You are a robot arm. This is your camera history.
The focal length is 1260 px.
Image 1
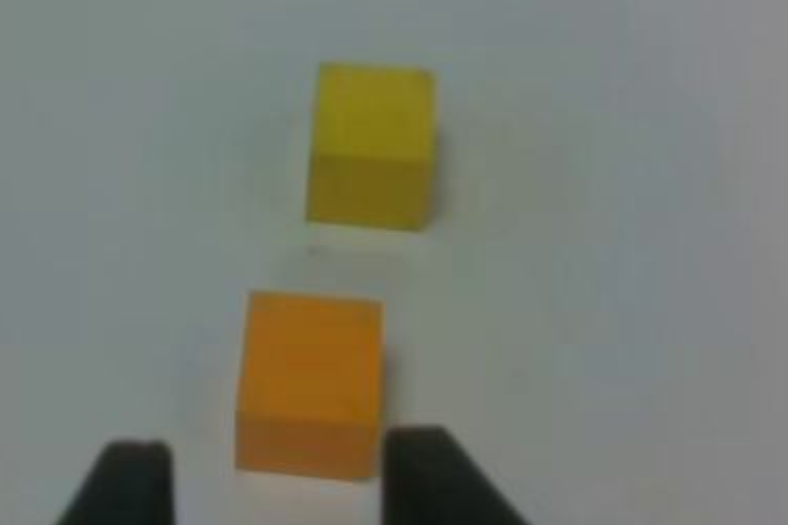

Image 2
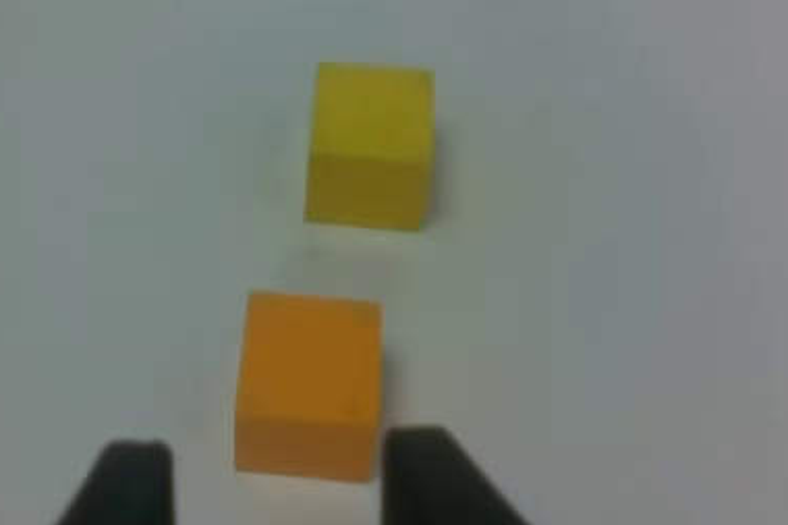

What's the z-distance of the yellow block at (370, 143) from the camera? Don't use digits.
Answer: Four hundred thirteen millimetres.
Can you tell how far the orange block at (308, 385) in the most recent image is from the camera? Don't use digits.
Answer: Three hundred sixty-two millimetres.
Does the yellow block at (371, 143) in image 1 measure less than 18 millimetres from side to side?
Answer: No.
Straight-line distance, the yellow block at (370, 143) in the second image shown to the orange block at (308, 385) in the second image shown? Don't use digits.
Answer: Ninety millimetres.
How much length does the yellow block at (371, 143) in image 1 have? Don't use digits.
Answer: Fifty-six millimetres.
